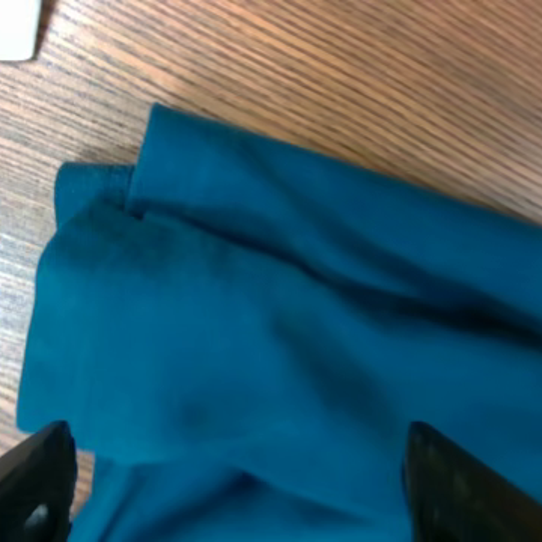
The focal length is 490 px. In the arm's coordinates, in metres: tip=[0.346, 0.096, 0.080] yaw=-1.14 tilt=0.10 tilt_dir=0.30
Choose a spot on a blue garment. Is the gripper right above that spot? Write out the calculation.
Blue garment: pixel (291, 306)
Where the gripper would land: (237, 317)
Gap right in the image ≈ 0.017 m
Gap up in the image ≈ 0.001 m
Image right, in the arm's axes = (cos(yaw), sin(yaw)) = (cos(-1.14), sin(-1.14)) = (0.418, -0.909)
Image up, in the arm's axes = (-sin(yaw), cos(yaw)) = (0.909, 0.418)
Move = gap right × image right + gap up × image up = 0.017 × (0.418, -0.909) + 0.001 × (0.909, 0.418) = (0.008, -0.015) m
Goal = tip + move = (0.346, 0.096) + (0.008, -0.015) = (0.354, 0.081) m
Length of the move = √(0.008² + (-0.015)²) = 0.017 m
Lined up (within 0.02 m)? 0.017 < 0.02, so yes
